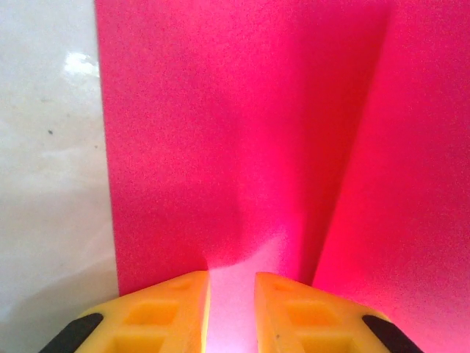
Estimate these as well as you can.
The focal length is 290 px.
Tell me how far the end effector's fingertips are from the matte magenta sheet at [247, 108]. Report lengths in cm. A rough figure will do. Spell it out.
six centimetres
